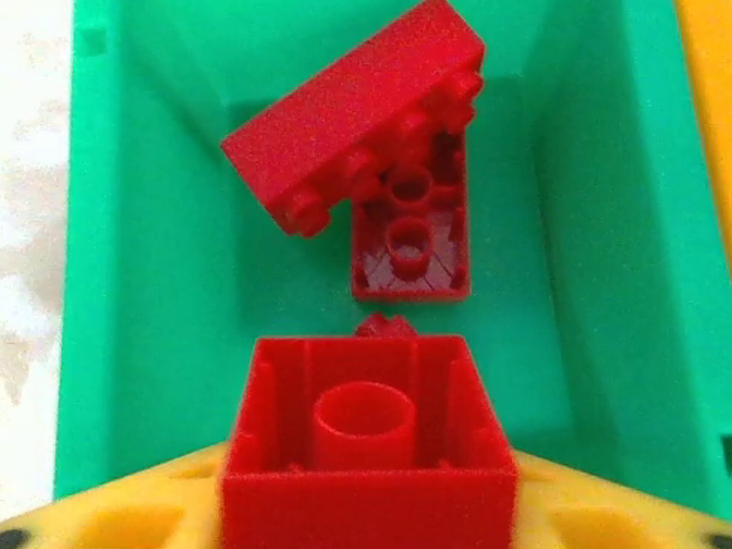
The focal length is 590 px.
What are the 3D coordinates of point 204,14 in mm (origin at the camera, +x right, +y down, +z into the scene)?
(-40, -65, 144)

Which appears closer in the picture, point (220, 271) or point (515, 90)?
point (220, 271)

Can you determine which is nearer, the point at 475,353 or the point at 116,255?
the point at 116,255

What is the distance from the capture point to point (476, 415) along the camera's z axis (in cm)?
7.6

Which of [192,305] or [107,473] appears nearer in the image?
[107,473]

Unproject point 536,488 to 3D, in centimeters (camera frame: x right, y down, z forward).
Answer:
(2.2, 2.7, 7.6)

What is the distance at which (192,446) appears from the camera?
13.8 cm

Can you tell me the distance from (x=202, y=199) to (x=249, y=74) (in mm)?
43

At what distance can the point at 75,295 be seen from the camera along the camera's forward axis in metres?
0.108

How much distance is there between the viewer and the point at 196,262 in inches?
5.89

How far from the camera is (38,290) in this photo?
0.190 m

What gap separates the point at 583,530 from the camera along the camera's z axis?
71 mm

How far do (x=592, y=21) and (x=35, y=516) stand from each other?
5.32 inches

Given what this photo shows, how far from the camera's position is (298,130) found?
134mm

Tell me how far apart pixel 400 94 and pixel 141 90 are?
57 mm

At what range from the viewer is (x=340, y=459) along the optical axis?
0.073 metres

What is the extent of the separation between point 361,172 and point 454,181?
0.115ft

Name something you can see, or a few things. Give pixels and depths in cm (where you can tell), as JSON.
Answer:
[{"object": "small square red brick", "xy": [368, 473]}, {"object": "green plastic bin", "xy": [129, 223], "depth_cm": 11.7}]
